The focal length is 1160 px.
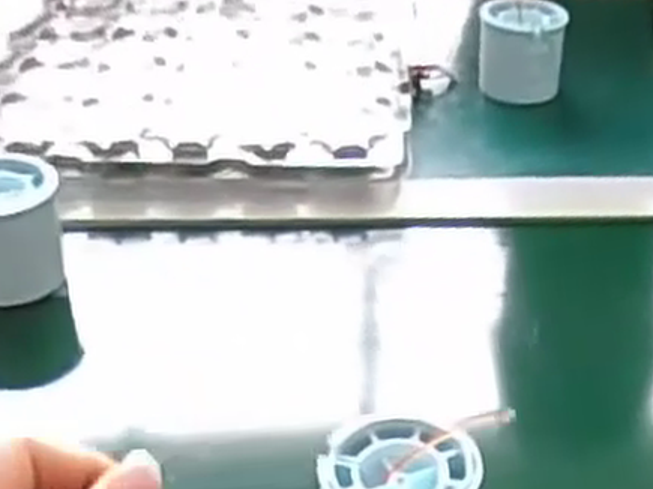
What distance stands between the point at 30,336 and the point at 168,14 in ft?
0.877

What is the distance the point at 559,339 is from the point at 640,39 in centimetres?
37.6

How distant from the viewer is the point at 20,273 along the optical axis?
1.876 ft

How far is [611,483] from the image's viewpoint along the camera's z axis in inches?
44.47

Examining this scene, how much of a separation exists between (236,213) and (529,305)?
1.737ft

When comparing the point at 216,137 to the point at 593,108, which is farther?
the point at 593,108

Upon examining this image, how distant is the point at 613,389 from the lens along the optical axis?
1.112 meters

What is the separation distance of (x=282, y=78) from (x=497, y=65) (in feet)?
0.460

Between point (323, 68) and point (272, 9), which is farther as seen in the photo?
point (272, 9)

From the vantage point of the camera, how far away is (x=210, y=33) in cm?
74.3

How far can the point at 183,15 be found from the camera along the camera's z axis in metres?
0.774

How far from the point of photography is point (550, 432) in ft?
3.759

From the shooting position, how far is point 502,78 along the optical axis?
0.739 metres

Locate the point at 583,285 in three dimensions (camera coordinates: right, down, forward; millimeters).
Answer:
(247, 39, 1098)

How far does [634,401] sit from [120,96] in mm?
641

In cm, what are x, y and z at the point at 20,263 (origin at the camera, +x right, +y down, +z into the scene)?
(-14.1, 1.0, 57.1)

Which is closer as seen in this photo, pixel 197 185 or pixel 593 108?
pixel 197 185

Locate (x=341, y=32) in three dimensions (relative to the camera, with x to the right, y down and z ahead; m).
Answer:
(0.011, -0.133, 0.748)

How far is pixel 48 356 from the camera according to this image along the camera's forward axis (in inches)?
23.63

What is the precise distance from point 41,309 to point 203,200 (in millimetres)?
113
